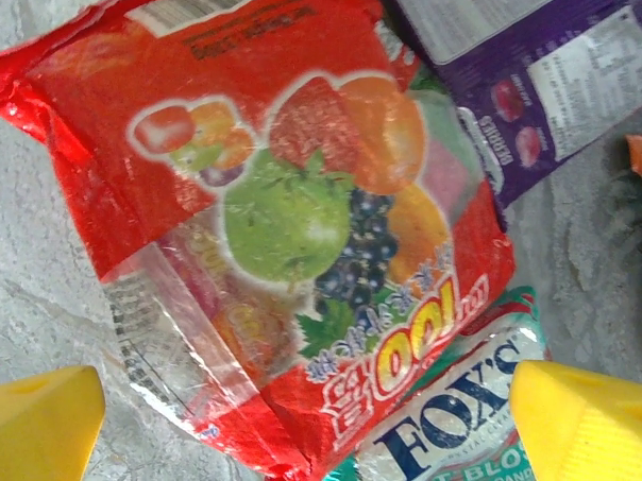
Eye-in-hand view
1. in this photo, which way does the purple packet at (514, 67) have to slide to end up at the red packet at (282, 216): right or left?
left
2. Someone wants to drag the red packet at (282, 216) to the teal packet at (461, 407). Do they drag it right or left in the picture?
right
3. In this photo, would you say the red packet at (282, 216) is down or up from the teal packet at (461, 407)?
up
